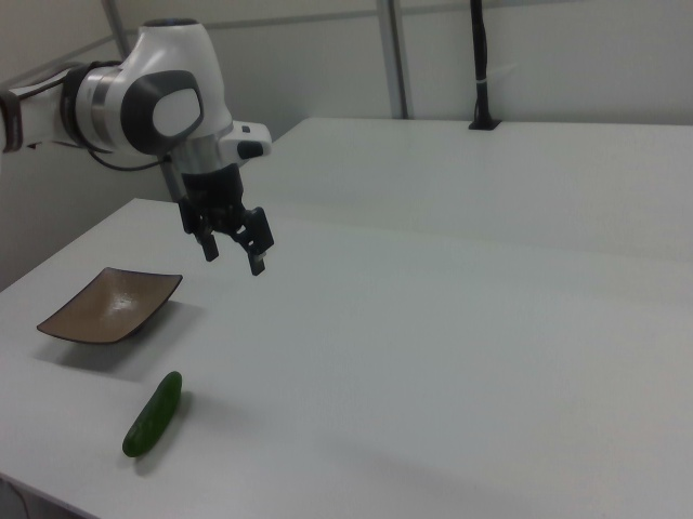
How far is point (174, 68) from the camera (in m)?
0.743
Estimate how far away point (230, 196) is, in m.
0.867
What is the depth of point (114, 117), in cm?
70.5
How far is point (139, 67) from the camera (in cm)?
72.0
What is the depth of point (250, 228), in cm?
87.3
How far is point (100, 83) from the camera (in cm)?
72.1
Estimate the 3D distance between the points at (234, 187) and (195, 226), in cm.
12.8
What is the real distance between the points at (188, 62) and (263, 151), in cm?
14.6
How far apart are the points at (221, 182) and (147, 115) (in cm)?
16.4
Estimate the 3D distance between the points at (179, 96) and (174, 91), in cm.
0.9
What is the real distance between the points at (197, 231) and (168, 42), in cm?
29.2
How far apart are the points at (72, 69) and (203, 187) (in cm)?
20.4
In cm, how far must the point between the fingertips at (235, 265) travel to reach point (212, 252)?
4.5
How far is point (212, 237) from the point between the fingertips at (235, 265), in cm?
5.5
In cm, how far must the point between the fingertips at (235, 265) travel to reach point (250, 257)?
5.9
